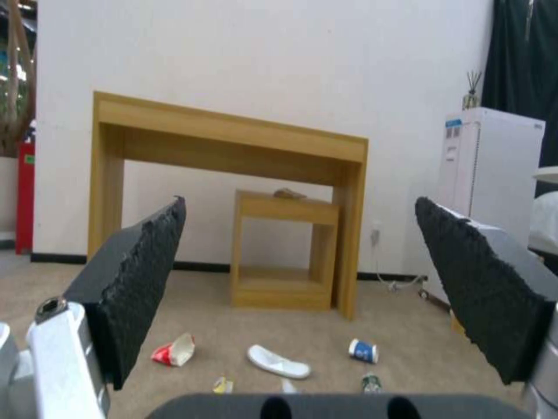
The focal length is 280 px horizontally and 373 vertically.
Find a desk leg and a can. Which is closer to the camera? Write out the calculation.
Desk leg: pixel (349, 191), depth ≈ 163.4 cm
Can: pixel (363, 351), depth ≈ 120.6 cm
Depths: 120.6 < 163.4
Closer to the camera: can
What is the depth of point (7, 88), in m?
1.949
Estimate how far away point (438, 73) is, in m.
2.278
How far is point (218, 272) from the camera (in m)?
1.990
